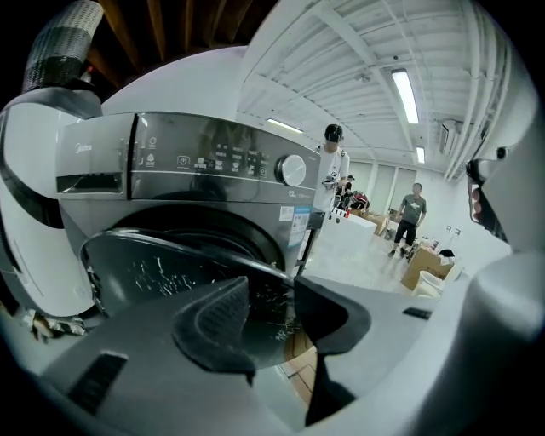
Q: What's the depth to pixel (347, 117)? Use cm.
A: 271.2cm
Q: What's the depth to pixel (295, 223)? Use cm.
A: 33.5cm
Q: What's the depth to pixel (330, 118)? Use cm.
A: 305.0cm
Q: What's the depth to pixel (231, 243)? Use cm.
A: 26.3cm
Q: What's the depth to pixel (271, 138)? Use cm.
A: 23.5cm
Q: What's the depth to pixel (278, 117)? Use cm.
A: 364.9cm
